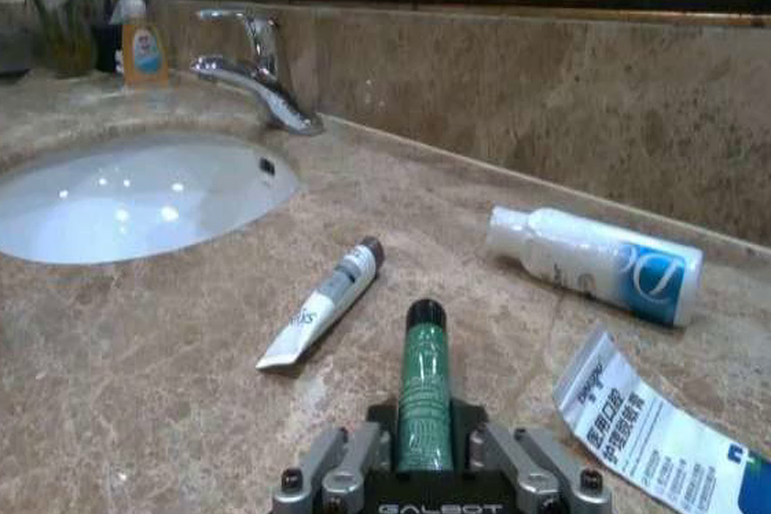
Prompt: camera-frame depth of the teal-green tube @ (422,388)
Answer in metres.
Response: 0.214 m.

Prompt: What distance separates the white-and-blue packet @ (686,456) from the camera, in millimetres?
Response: 205 mm.

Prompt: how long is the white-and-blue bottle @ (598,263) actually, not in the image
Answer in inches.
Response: 5.5 in.

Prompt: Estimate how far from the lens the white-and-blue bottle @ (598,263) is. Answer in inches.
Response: 11.6 in.

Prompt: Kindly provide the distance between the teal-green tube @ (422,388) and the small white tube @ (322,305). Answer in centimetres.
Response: 9.4 cm.

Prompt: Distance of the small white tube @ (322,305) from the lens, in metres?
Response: 0.282 m.

